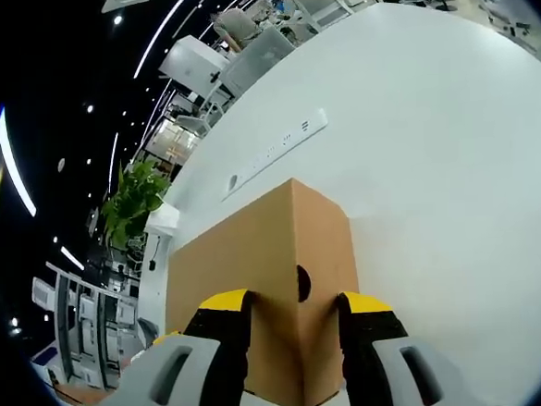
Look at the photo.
Prompt: Can you tell how far the point at (301,227) is from the camera? Roughly is fine. Don't use digits.
Response: One hundred twenty millimetres.

Prompt: Can you tell how far the point at (315,58) is from the camera? Roughly is fine. Don't use digits.
Response: Four hundred twenty-four millimetres.

Prompt: Can you tell how far the point at (252,227) is from the camera? Roughly is fine. Don't use digits.
Response: One hundred forty-six millimetres.

